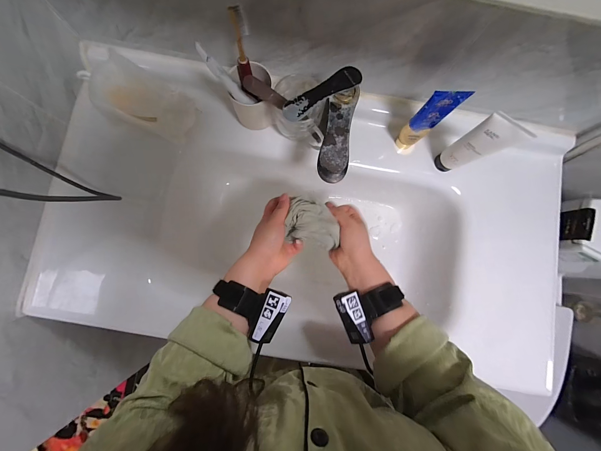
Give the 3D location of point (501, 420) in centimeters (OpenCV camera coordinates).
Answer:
(21.8, 21.1, 28.5)

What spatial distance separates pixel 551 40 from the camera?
1.034ft

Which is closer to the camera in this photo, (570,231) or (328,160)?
(328,160)

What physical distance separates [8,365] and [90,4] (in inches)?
22.64

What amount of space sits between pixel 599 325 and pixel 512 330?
3.664ft

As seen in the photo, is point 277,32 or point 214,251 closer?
point 277,32

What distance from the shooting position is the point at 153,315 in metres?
0.447

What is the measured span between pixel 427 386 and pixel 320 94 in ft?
1.214

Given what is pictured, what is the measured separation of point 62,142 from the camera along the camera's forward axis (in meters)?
0.457

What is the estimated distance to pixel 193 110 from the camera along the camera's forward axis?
1.517 feet

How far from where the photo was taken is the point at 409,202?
594 millimetres

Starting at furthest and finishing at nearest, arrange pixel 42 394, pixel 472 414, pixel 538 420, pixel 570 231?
pixel 538 420, pixel 570 231, pixel 42 394, pixel 472 414

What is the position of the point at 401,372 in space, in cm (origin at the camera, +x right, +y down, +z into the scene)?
(12.5, 18.3, 32.6)

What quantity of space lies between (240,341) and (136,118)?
1.291 ft

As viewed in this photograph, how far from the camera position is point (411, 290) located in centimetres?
56.2

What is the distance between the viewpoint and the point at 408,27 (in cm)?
33.7

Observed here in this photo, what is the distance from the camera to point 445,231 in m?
0.537

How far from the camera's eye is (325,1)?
32.0cm

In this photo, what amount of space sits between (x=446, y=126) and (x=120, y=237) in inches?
25.11

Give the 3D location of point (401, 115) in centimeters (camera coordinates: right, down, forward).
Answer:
(18.4, -20.0, 47.6)

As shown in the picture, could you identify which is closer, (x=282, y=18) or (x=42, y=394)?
(x=282, y=18)

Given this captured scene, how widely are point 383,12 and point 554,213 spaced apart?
1.574 ft

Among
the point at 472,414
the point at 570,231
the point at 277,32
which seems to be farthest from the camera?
the point at 570,231
